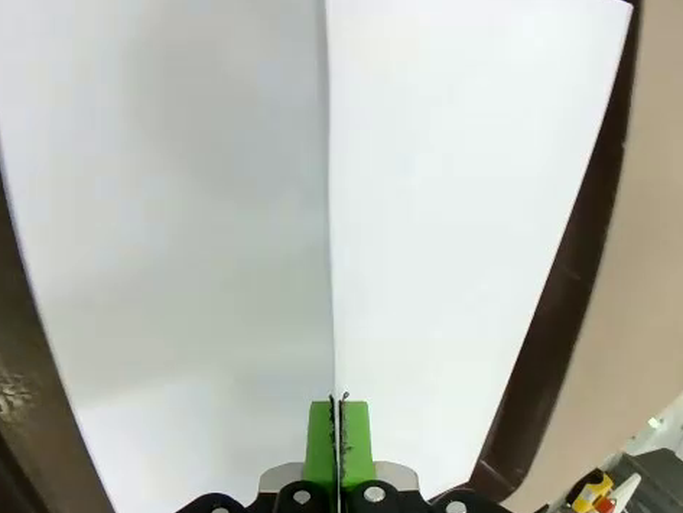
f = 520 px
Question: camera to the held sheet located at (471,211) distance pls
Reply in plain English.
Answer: From where the picture was taken, the held sheet located at (471,211) is about 19.5 cm away.

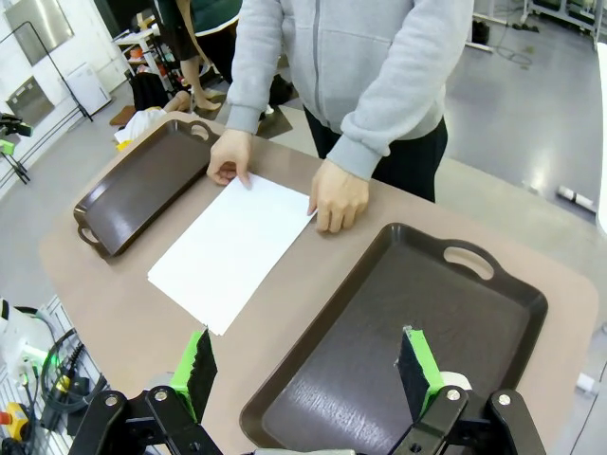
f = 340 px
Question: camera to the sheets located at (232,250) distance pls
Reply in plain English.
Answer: From where the picture was taken, the sheets located at (232,250) is about 60.2 cm away.

